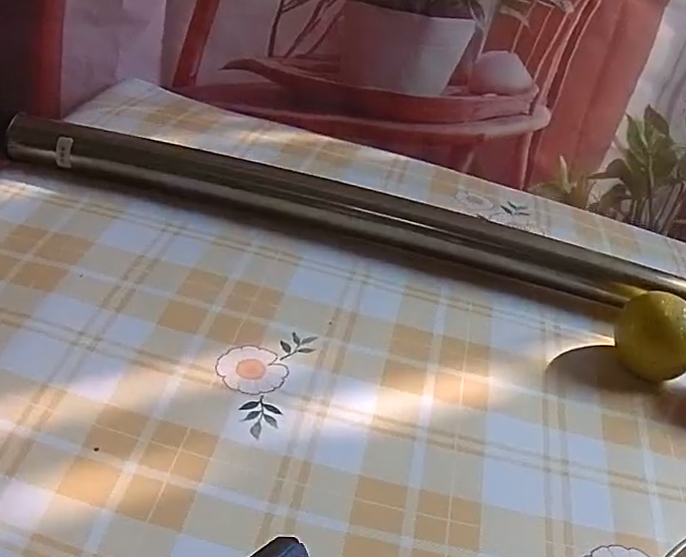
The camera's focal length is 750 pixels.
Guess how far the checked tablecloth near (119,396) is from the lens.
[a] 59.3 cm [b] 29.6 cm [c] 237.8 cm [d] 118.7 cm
b

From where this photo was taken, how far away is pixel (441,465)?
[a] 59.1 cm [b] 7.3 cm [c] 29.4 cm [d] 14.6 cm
c

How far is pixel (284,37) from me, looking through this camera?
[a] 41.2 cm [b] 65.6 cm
b

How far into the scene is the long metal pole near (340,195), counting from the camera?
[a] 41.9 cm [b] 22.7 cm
a

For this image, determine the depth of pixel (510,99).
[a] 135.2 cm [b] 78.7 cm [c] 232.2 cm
b

